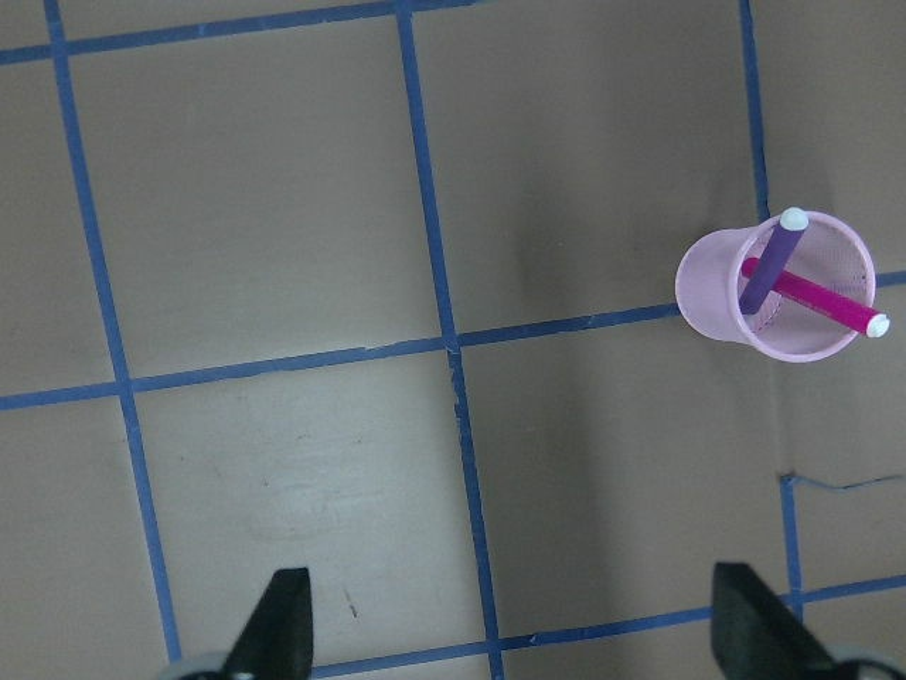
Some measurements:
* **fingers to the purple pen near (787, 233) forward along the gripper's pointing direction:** 8.9 inches
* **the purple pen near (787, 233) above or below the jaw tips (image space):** above
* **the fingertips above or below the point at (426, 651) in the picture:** above
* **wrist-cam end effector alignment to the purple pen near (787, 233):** right 6.8 inches, up 3.7 inches
